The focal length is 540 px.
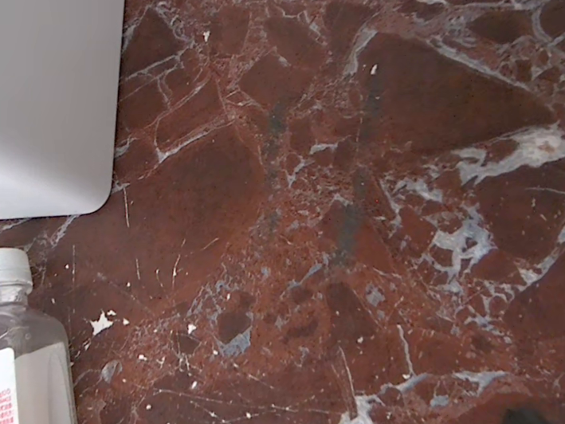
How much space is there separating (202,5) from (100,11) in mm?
63

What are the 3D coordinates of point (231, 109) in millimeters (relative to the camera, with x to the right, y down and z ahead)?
(-30, -55, 302)

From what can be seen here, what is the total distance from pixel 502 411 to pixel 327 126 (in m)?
0.143

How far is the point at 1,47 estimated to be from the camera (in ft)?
0.683

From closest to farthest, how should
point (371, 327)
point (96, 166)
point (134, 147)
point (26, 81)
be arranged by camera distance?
point (26, 81), point (371, 327), point (96, 166), point (134, 147)

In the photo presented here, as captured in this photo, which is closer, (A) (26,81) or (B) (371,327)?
(A) (26,81)

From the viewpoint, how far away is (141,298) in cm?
29.2

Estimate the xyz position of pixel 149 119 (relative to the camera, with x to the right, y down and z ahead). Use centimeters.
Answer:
(-8.0, -5.2, 31.1)

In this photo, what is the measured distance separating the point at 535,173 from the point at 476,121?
0.034 meters

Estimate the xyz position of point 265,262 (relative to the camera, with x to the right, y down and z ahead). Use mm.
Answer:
(-10, 23, 283)

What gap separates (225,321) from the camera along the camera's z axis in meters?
0.281

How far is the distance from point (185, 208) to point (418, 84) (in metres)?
0.139

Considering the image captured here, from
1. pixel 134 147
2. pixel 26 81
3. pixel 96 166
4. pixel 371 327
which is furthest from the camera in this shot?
pixel 134 147

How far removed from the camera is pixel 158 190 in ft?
0.990

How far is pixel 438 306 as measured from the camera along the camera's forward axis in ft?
0.869

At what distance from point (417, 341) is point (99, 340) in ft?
0.528

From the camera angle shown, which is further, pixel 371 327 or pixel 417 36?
pixel 417 36

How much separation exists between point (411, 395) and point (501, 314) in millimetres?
52

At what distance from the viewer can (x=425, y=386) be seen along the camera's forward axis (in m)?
0.260

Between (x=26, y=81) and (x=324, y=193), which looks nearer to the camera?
(x=26, y=81)

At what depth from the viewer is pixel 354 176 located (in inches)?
11.13

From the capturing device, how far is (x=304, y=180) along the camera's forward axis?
287 millimetres

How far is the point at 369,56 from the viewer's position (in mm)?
293
